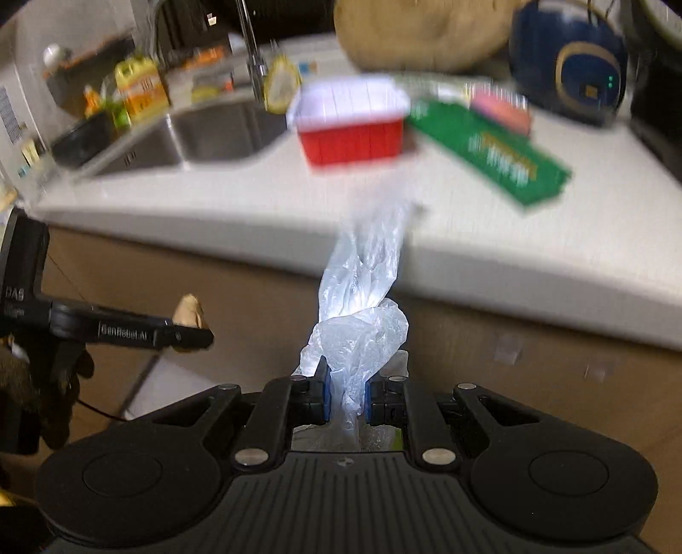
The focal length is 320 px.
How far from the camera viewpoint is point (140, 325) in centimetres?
19.7

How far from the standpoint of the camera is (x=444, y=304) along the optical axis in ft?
0.844

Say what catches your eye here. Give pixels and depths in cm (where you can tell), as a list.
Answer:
- white counter [239,200]: 28.2 cm
- crumpled clear plastic bag [362,307]
- blue rice cooker [571,68]: 27.7 cm
- round wooden board [421,33]: 45.7 cm
- pink sponge [503,111]: 28.8 cm
- green packet [489,149]: 26.0 cm

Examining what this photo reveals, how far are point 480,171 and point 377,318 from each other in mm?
203

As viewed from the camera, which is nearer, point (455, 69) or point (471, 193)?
point (471, 193)

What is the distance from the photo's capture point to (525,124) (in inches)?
11.48

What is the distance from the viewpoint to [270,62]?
1.853ft

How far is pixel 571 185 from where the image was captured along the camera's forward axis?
0.241 m

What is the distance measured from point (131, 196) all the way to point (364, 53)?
1.740 ft

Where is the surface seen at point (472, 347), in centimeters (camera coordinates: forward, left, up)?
(28.4, -12.0, -5.5)

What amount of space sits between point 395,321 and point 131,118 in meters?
1.068

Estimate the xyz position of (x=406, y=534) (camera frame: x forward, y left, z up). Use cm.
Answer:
(3.7, -0.9, -3.8)

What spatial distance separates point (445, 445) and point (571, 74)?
0.502 m

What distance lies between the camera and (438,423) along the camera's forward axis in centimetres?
6.7

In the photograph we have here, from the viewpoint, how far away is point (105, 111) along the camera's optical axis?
24.02 inches

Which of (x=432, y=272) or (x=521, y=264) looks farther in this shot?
(x=432, y=272)

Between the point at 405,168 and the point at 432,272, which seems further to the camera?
the point at 405,168

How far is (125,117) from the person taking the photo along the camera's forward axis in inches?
28.32
